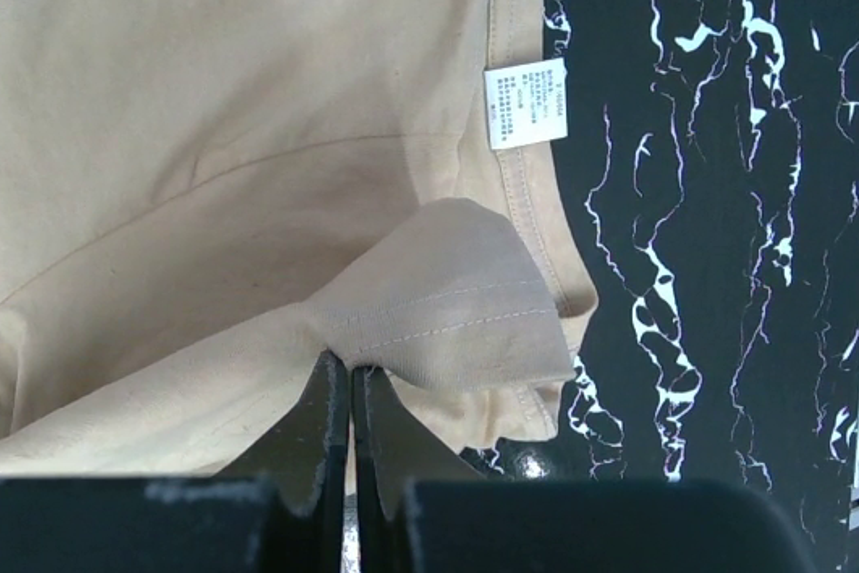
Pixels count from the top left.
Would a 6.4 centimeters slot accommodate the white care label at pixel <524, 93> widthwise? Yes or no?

Yes

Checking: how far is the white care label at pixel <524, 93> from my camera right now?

It's roughly 24.5 centimeters from the lens.

